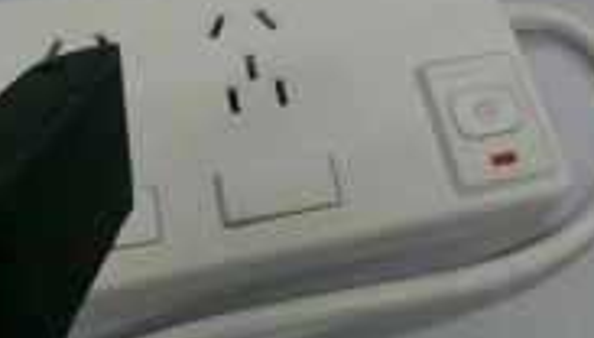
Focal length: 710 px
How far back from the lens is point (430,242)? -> It's 18.4 cm away.
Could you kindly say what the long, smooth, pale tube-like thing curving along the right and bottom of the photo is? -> It is an electrical cable.
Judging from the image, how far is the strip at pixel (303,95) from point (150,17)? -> It's about 4.9 cm.
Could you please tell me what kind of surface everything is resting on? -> A plain, pale grey surface
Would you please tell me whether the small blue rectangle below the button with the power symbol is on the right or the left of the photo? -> It is on the right, but the small rectangle is red, not blue.
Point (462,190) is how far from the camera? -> About 17.9 cm.
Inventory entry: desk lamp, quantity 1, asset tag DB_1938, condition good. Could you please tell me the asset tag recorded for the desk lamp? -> The asset tag recorded for the desk lamp is DB_1938.
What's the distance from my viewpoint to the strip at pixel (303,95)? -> It's roughly 18.8 cm from the lens.
